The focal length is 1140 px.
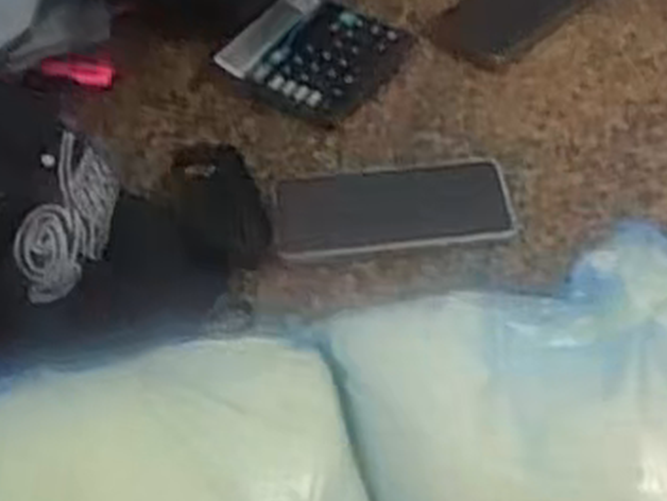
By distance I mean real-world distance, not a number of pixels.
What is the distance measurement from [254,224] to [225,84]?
0.160 meters

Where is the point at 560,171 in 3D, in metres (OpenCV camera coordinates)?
(0.169, -0.059, 0.840)

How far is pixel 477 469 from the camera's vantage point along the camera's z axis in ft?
1.952

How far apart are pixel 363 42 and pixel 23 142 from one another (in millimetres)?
306

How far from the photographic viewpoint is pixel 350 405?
64.6 cm

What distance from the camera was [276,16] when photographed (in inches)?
36.95

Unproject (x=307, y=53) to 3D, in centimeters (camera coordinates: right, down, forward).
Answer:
(-2.1, -15.8, 91.7)

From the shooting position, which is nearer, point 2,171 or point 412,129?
point 2,171

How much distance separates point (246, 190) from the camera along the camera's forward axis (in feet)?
2.722

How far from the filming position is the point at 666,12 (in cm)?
95.5

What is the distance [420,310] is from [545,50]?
34.4 cm

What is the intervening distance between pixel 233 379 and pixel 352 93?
1.085 feet

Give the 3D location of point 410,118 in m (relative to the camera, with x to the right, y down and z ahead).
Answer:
(0.060, -0.103, 0.883)

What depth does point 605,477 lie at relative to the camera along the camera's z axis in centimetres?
57.6

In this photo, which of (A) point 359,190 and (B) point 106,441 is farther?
(A) point 359,190

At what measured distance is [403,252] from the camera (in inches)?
30.73

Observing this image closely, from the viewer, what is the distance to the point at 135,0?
0.910 metres

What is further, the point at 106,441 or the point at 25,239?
the point at 25,239

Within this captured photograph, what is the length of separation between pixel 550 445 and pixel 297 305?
232 mm

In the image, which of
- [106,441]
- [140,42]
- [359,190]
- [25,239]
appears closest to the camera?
[106,441]

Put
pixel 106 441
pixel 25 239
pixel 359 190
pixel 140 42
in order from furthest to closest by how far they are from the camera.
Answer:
pixel 140 42 > pixel 359 190 > pixel 25 239 > pixel 106 441

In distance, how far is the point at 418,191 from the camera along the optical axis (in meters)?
0.818

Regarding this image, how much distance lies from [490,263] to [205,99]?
0.918 ft
